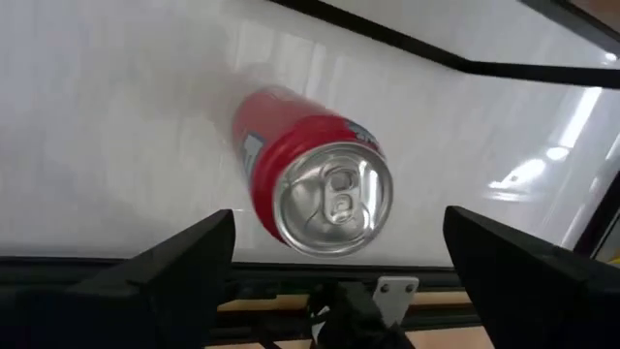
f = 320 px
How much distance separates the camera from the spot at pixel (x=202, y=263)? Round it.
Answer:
around 3 in
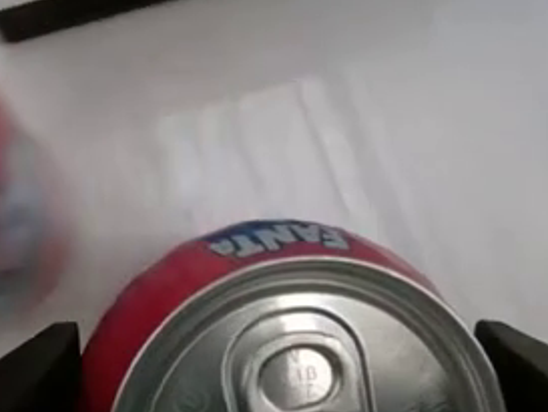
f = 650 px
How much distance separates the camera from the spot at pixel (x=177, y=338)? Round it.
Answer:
around 3 in
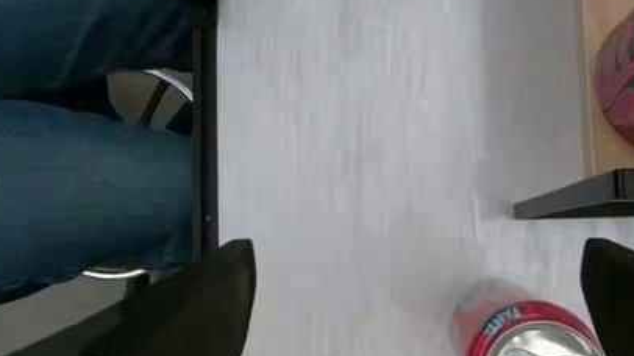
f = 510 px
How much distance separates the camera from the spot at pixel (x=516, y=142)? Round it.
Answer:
around 13 in
